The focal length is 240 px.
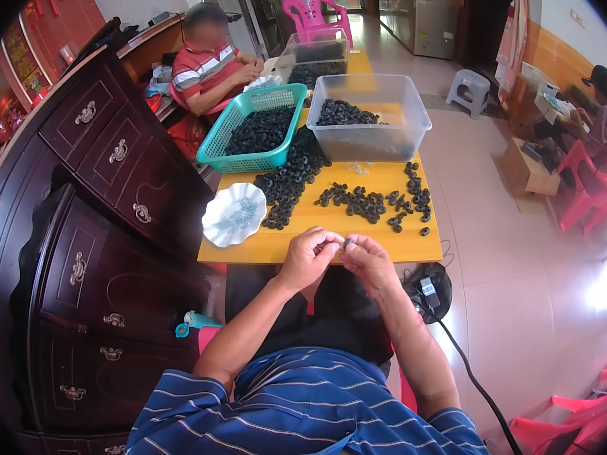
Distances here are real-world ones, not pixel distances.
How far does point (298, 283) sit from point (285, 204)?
0.825 ft

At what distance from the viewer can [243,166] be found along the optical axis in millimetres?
637

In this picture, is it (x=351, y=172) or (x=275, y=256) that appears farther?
(x=351, y=172)

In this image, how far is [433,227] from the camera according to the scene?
0.472 m

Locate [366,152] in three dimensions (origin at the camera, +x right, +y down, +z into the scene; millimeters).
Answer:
(160, -193, 568)

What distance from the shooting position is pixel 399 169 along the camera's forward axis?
1.865ft

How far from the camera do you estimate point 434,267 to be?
85.9 cm

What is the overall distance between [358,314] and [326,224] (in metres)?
0.220

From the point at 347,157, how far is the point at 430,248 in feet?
1.025

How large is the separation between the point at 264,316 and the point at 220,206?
362mm

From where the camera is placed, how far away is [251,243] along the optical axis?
1.817 feet

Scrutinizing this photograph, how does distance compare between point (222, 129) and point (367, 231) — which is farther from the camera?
point (222, 129)

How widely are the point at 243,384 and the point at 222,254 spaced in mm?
317

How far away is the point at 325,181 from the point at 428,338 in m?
0.438

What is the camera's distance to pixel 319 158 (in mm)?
619

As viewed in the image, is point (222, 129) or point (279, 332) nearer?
point (279, 332)

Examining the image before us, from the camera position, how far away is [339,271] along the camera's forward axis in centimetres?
57.8

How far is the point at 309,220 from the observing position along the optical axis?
555mm

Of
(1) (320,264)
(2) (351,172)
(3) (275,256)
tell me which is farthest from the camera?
(2) (351,172)

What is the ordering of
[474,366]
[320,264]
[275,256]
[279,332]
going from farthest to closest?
1. [474,366]
2. [275,256]
3. [279,332]
4. [320,264]

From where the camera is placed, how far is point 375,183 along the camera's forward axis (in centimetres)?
56.2

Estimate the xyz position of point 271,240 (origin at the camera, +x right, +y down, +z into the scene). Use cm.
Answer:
(-7.6, 3.0, 54.8)

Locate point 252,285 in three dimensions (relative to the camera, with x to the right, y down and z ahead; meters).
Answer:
(-0.135, 0.153, 0.595)
